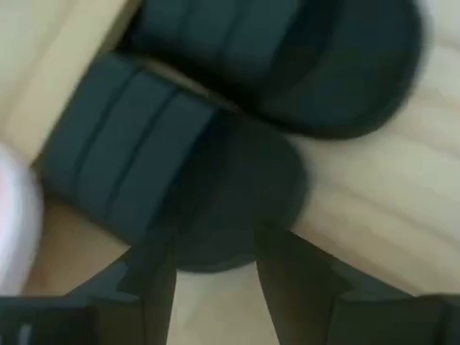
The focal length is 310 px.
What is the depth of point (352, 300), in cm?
5.5
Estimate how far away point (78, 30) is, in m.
0.214
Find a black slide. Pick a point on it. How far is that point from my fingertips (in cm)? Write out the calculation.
Where the fingertips would meet: pixel (220, 227), depth ≈ 10.9 cm
Black slide: pixel (161, 162), depth ≈ 15.6 cm
Ahead = object depth − fingertip depth = 15.6 − 10.9 = 4.7 cm
Right of the fingertips ≈ -2.5 cm
Down from the fingertips ≈ -2.5 cm
Distance = √(ahead² + right² + down²) = √(4.7² + (-2.5)² + (-2.5)²) = 5.9 cm
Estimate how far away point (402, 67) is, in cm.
14.7
